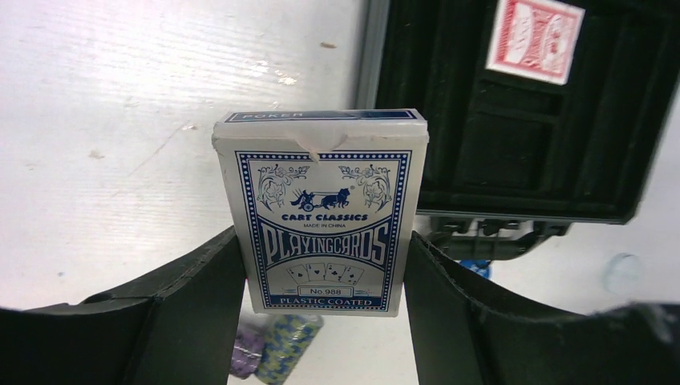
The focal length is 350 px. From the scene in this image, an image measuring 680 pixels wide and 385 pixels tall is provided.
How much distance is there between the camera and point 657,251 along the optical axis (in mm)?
466

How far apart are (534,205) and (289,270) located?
0.29m

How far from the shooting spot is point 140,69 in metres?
0.25

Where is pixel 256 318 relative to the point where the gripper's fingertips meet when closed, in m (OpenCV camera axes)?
(-0.071, 0.096, 0.171)

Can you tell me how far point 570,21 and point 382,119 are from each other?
1.019 ft

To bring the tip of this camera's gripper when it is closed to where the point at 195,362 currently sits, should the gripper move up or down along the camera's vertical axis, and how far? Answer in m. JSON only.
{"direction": "down", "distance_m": 0.027}

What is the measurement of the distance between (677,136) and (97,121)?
61.7 centimetres

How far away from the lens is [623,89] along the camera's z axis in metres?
0.34

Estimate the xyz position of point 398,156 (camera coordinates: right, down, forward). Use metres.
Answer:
(0.019, -0.012, 0.106)

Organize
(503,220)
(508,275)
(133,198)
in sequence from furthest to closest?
(508,275) → (503,220) → (133,198)

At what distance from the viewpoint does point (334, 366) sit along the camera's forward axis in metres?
0.36

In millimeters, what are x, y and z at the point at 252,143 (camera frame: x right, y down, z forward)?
(-25, -16, 103)

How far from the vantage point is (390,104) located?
0.891 ft

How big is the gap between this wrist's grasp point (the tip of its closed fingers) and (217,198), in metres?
0.17

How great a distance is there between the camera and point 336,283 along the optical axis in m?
0.14

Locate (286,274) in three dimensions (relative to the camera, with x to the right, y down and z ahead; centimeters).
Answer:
(-2.0, 3.0, 13.5)

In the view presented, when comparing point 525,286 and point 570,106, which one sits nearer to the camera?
point 570,106

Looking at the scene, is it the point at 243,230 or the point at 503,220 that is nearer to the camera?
the point at 243,230

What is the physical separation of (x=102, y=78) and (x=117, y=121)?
3.1 cm

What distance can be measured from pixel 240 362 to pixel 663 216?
0.55 metres

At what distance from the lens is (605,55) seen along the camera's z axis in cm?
33.1

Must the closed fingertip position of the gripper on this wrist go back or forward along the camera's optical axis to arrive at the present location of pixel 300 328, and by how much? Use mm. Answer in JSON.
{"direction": "forward", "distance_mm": 146}

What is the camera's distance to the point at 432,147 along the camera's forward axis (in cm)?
30.6

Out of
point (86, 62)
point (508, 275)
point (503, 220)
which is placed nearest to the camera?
point (86, 62)

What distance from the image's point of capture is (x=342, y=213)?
0.12 metres

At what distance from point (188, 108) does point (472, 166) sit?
9.80 inches

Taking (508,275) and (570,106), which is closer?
(570,106)
